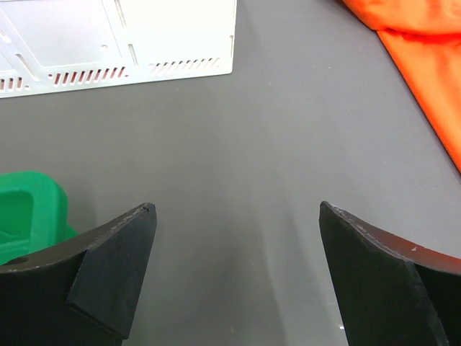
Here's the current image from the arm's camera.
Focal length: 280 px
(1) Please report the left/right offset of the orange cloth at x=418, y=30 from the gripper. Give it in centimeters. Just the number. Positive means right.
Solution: 18.3
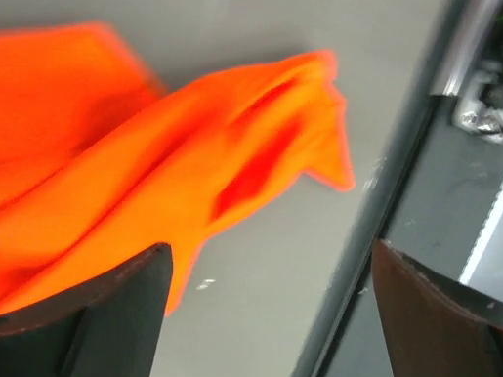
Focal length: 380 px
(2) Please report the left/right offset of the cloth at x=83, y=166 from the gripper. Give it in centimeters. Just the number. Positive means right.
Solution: -10.7
